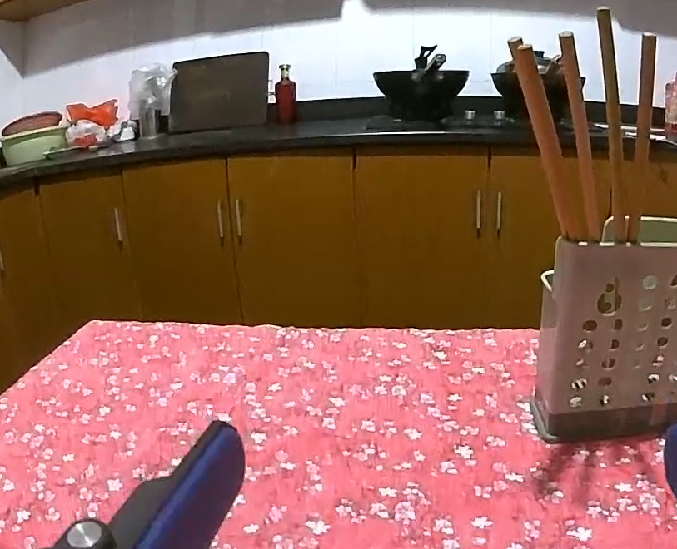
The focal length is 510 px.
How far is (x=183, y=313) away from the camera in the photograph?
1.620 m

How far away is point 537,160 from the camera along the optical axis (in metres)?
1.322

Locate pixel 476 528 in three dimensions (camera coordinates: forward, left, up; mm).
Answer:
(246, -69, -139)

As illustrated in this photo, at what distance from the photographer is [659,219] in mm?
299

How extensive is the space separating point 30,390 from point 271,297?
115.5cm

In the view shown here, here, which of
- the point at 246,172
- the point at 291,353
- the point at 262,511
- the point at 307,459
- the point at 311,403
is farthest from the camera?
the point at 246,172

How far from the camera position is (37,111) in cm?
205.7

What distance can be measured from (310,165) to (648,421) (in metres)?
1.223

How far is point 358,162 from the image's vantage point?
1392 millimetres

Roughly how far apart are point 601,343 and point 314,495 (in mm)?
198

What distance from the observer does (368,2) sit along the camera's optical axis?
1754 millimetres

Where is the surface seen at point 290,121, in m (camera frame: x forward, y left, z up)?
(1.857, 0.196, 0.565)

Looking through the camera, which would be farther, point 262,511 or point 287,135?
point 287,135

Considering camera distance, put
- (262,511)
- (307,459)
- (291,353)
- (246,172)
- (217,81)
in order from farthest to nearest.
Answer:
(217,81), (246,172), (291,353), (307,459), (262,511)

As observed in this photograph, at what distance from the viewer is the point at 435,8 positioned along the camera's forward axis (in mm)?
1723

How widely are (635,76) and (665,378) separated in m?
1.887

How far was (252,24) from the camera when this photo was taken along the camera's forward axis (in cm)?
183.5

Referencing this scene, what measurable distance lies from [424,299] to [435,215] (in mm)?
257

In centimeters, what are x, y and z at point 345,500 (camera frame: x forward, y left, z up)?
(27.9, 0.0, -13.1)

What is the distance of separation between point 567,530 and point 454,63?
183.2 centimetres

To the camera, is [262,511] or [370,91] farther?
[370,91]

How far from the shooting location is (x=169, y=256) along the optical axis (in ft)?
5.113

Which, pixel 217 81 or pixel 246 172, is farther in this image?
pixel 217 81
